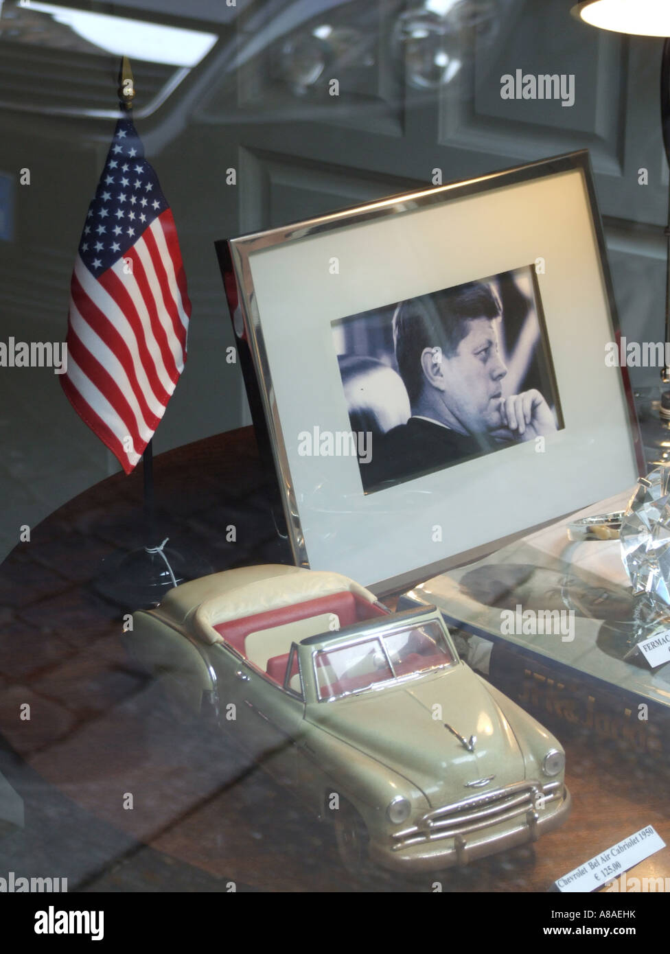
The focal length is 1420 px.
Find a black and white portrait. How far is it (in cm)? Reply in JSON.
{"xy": [449, 376], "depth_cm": 97.4}
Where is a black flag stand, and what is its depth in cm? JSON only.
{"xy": [147, 560], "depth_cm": 95.1}
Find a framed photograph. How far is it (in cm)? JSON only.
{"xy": [434, 368], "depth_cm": 96.6}
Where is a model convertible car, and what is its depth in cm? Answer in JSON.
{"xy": [357, 714], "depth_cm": 72.1}
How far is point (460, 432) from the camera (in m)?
0.984
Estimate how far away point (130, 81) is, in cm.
82.2
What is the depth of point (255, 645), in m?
0.784
